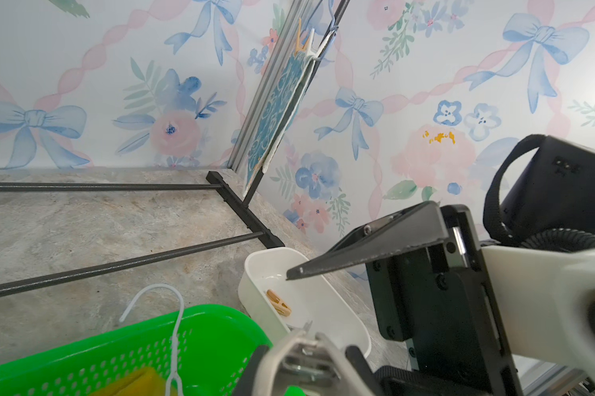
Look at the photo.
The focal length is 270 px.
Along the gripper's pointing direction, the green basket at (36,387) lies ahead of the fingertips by 57 millimeters.
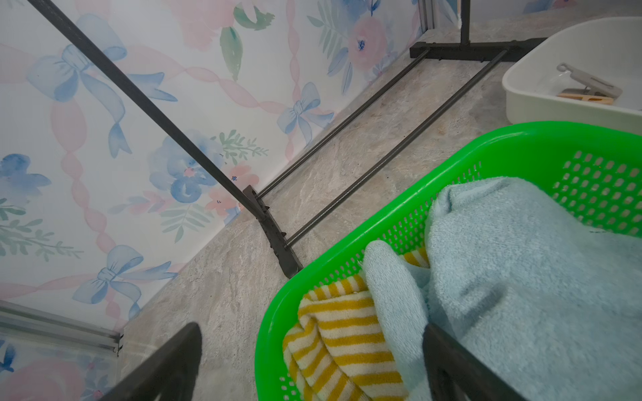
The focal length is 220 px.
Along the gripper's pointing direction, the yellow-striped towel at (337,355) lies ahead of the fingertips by 69 millimeters.
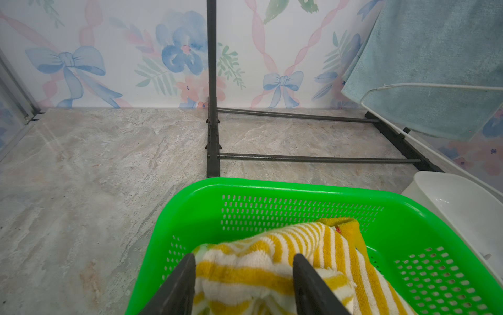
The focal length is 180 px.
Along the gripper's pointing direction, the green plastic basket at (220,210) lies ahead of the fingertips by 128 millimeters.
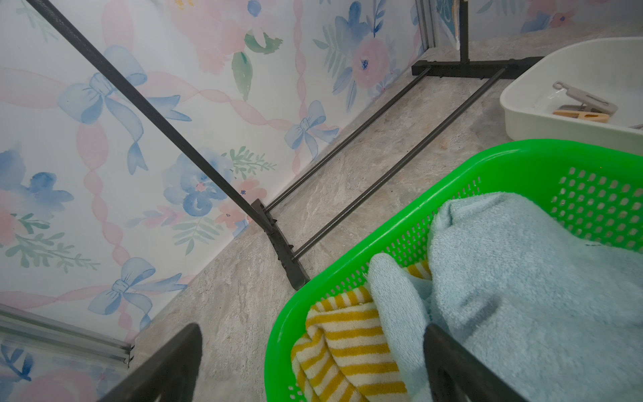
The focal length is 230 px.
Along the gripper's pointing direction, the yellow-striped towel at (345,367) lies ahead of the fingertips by 68 millimeters.
